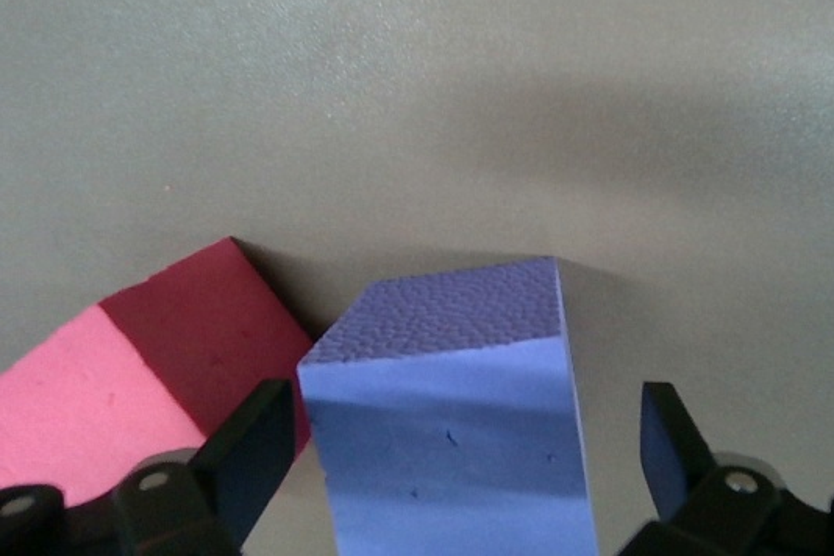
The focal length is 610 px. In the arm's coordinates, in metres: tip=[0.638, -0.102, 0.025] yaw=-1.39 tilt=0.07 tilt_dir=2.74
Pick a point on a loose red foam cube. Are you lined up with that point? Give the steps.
Loose red foam cube: at (156, 361)
Spot straight below the gripper: (466, 416)
Offset right in the picture ≈ -0.067 m
Offset up in the picture ≈ 0.028 m
Picture right, in the arm's axes = (cos(yaw), sin(yaw)) = (cos(-1.39), sin(-1.39)) = (0.180, -0.984)
Picture up, in the arm's axes = (-sin(yaw), cos(yaw)) = (0.984, 0.180)
Move = offset right × picture right + offset up × picture up = -0.067 × (0.180, -0.984) + 0.028 × (0.984, 0.180) = (0.015, 0.071) m
Goal = tip + move = (0.638, -0.102) + (0.015, 0.071) = (0.653, -0.031) m
Length of the move = √(0.015² + 0.071²) = 0.073 m
Lined up (within 0.02 m)? 0.073 ≥ 0.02, so no
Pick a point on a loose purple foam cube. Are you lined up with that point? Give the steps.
Loose purple foam cube: at (445, 431)
Spot straight below the gripper: (466, 416)
Offset right in the picture ≈ -0.001 m
Offset up in the picture ≈ 0.012 m, after correcting for the viewing angle (in raw pixels, the point is below the landing spot)
Picture right, in the arm's axes = (cos(yaw), sin(yaw)) = (cos(-1.39), sin(-1.39)) = (0.180, -0.984)
Picture up, in the arm's axes = (-sin(yaw), cos(yaw)) = (0.984, 0.180)
Move = offset right × picture right + offset up × picture up = -0.001 × (0.180, -0.984) + 0.012 × (0.984, 0.180) = (0.012, 0.003) m
Goal = tip + move = (0.638, -0.102) + (0.012, 0.003) = (0.650, -0.099) m
Length of the move = √(0.012² + 0.003²) = 0.012 m
Lined up (within 0.02 m)? 0.012 < 0.02, so yes
